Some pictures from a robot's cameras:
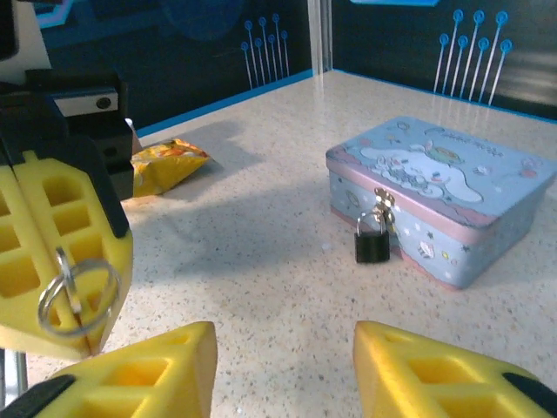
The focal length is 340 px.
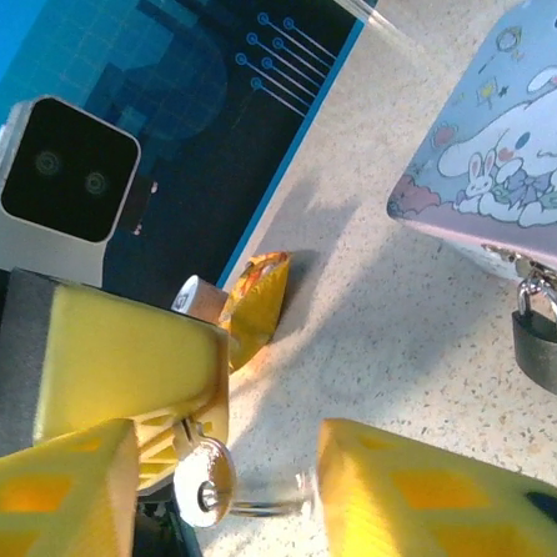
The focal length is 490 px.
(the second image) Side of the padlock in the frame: right.
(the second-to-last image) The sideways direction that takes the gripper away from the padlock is left.
